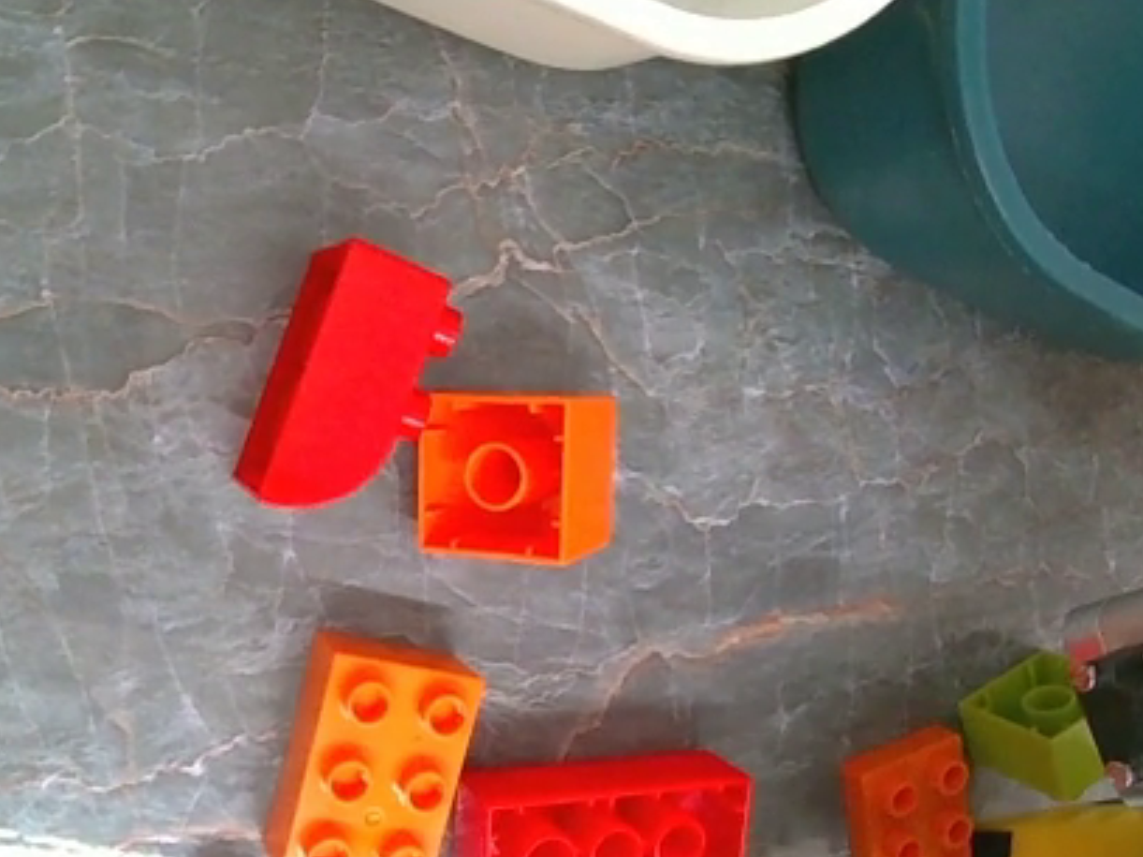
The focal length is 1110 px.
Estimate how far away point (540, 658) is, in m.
0.247
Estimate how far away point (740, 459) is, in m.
0.256
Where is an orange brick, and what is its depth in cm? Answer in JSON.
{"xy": [902, 785], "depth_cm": 27.1}
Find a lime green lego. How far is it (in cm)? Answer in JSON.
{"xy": [1029, 734], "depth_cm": 27.3}
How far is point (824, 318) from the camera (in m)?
0.256
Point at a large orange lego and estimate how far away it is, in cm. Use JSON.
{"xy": [386, 715], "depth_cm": 21.2}
